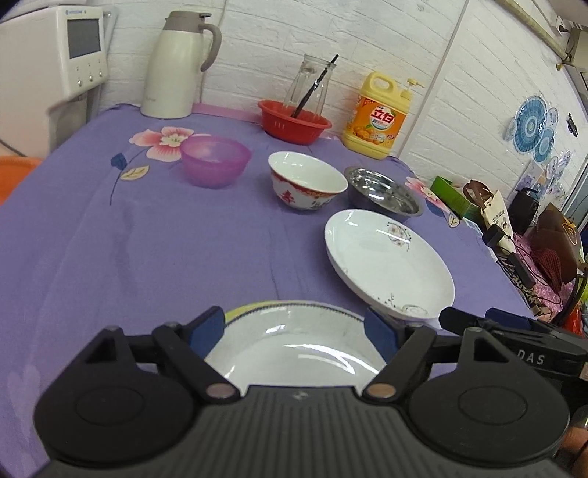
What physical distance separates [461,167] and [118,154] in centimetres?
114.4

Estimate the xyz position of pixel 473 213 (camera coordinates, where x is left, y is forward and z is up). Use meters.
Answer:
(-0.609, 0.841, 0.111)

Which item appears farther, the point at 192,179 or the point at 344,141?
the point at 344,141

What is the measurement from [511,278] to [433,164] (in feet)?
1.674

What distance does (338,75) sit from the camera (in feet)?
2.158

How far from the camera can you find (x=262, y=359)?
17.6cm

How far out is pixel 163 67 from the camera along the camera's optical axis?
0.433m

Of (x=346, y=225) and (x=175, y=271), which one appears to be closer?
(x=175, y=271)

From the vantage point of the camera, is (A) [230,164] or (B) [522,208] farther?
(B) [522,208]

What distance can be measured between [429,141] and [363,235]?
0.719 metres

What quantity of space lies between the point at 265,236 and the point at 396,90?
1.948ft

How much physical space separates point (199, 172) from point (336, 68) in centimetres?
55.9

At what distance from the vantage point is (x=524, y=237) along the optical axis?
45.36 inches

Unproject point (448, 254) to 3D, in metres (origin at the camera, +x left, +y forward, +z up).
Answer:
(-0.252, 0.431, -0.018)

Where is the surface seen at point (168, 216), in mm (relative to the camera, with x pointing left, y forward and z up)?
(149, 276, 31)

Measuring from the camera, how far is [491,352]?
73 millimetres

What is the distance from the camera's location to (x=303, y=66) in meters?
0.500

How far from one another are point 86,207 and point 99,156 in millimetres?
137

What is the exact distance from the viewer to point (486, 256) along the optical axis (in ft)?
1.613

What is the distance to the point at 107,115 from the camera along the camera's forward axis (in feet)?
1.447

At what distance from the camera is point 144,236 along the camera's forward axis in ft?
0.790

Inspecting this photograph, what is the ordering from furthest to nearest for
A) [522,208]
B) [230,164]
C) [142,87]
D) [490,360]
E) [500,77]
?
[522,208] > [500,77] > [142,87] > [230,164] > [490,360]

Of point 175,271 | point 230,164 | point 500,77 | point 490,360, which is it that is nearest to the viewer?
point 490,360
